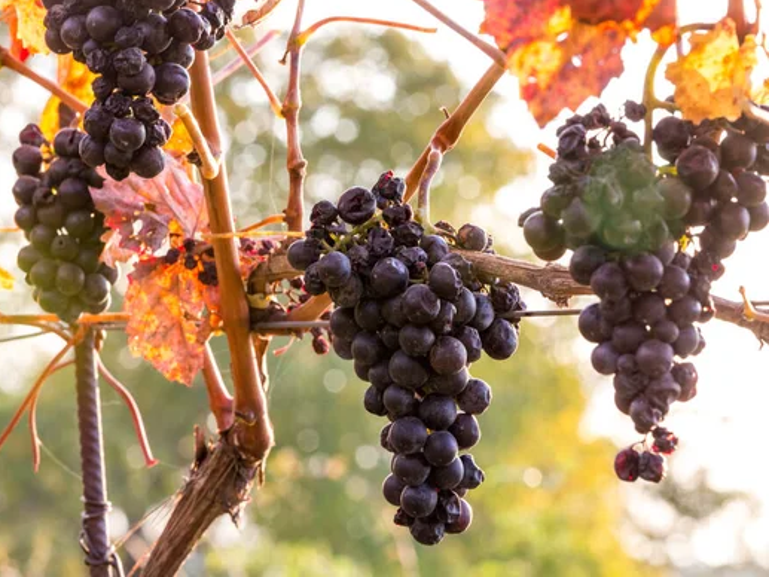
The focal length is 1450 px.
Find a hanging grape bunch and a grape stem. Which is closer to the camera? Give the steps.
Hanging grape bunch: at (411, 342), depth ≈ 58.4 cm
Grape stem: at (360, 21), depth ≈ 76.0 cm
Comparison: 58.4 < 76.0
Closer to the camera: hanging grape bunch
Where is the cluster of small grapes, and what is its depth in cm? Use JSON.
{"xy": [625, 272], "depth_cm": 53.2}
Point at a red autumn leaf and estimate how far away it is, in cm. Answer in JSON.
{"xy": [167, 318], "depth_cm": 75.1}
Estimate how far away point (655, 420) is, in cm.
52.9
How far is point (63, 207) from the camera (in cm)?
75.7
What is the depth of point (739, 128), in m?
0.539
